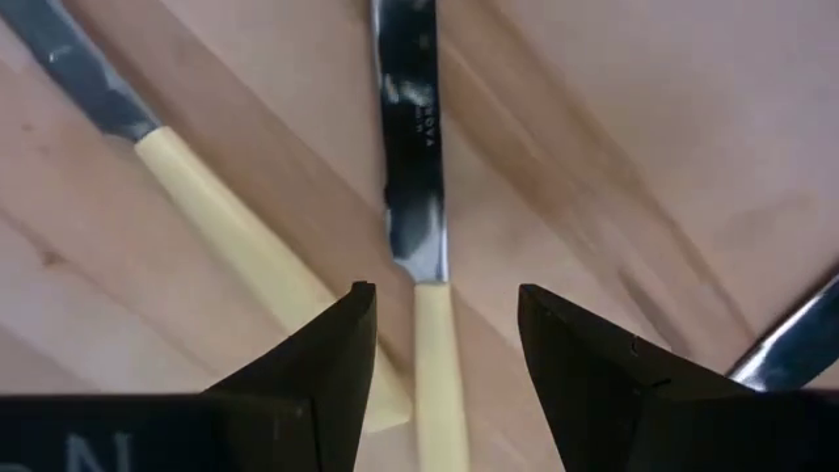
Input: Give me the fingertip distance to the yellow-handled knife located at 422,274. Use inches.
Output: Close to 0.8 in.
